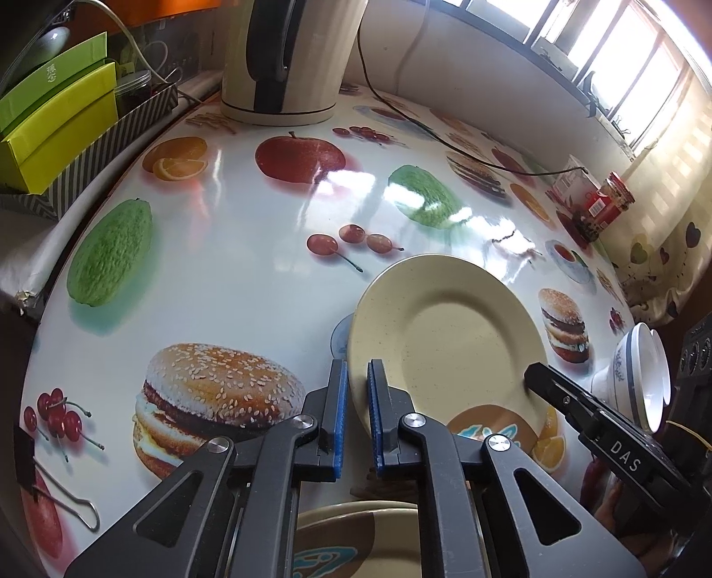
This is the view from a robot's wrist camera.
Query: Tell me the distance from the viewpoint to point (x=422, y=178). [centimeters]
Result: 25.2 centimeters.
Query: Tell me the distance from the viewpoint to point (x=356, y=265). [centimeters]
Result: 17.8 centimeters.
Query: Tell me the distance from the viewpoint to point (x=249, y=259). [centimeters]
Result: 15.9 centimeters.
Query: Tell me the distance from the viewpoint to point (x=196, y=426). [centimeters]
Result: 10.9 centimeters.
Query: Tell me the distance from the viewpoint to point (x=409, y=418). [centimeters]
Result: 7.8 centimeters.
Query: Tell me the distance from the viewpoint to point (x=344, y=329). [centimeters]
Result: 15.5 centimeters.
